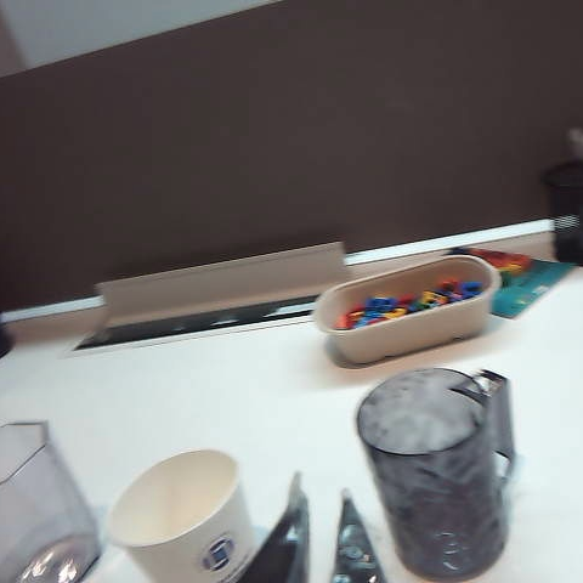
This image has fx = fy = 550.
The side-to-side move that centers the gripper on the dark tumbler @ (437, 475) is 3.9 cm right.
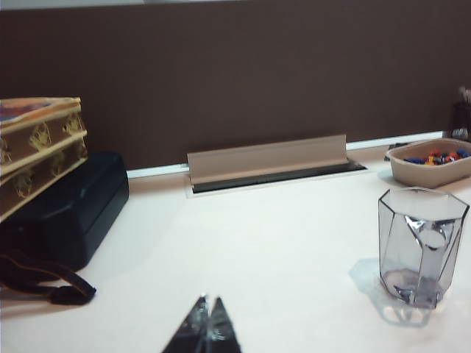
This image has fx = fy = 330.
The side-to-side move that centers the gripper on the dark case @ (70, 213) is 20.4 cm left.
